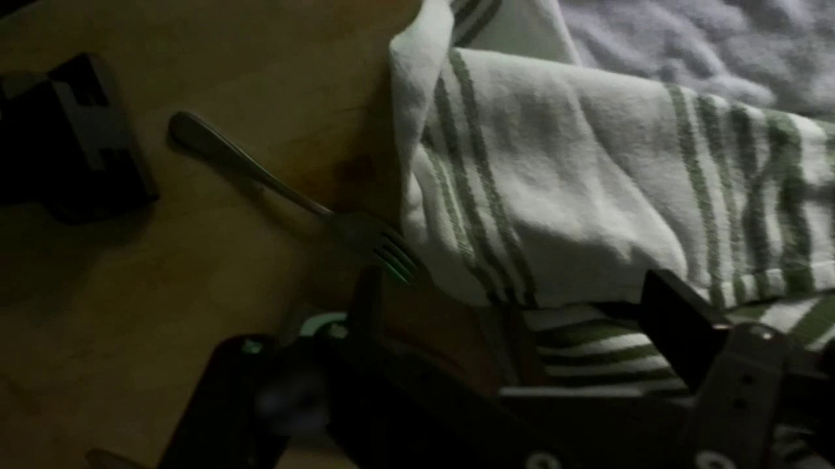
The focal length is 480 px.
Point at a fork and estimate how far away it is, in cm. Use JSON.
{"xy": [366, 233], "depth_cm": 29.7}
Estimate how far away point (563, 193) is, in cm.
22.8
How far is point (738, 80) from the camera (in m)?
0.239
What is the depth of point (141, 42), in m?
0.306
